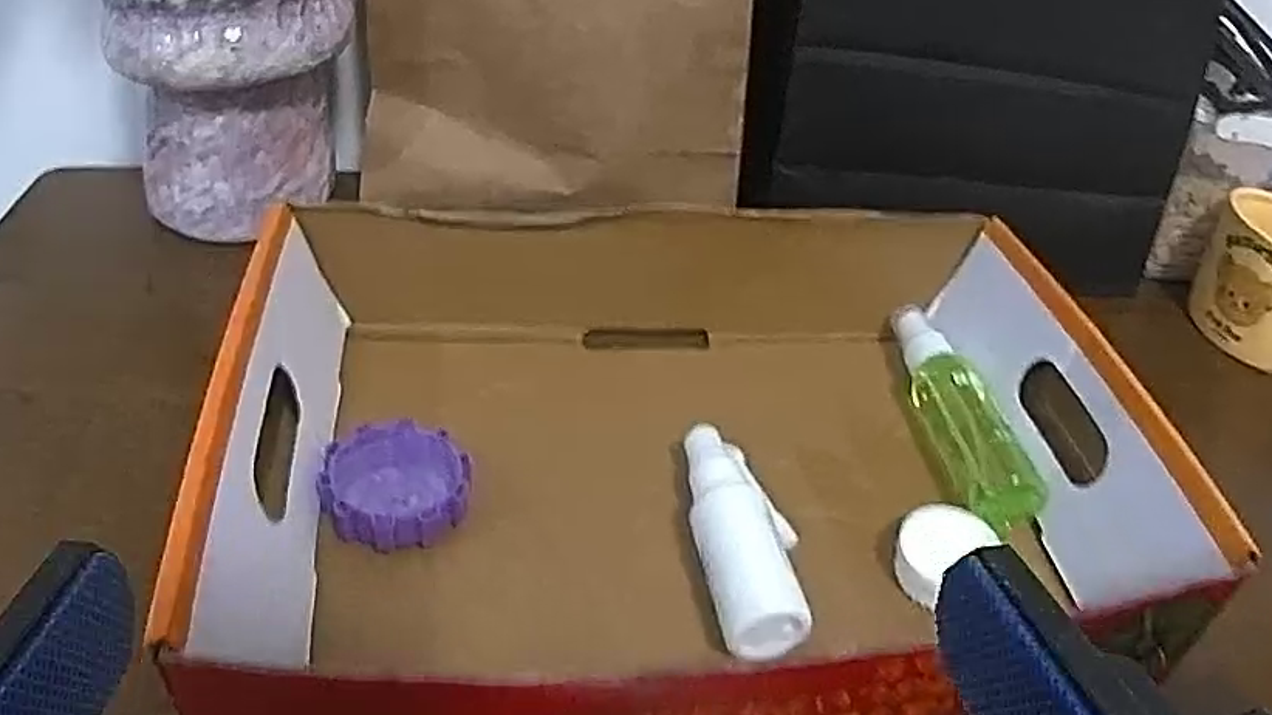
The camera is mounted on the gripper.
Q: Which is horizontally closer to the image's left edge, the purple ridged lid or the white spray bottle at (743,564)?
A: The purple ridged lid.
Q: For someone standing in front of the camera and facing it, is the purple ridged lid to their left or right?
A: Right.
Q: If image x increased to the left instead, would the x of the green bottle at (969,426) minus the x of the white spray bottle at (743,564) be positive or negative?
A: Negative.
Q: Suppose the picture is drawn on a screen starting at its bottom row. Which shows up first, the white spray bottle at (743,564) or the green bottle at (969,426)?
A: The white spray bottle.
